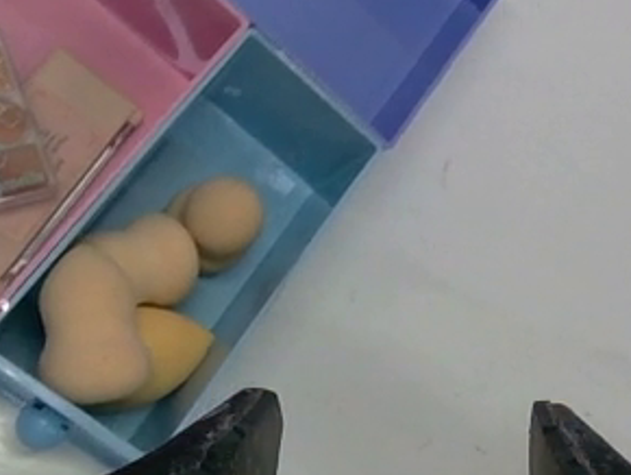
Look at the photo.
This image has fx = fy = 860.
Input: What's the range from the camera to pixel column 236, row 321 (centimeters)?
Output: 36.2 cm
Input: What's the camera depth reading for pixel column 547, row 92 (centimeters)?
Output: 51.7 cm
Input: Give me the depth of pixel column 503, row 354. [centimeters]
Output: 46.0 cm
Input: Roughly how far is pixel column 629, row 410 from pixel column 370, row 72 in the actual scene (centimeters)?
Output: 24.7 cm
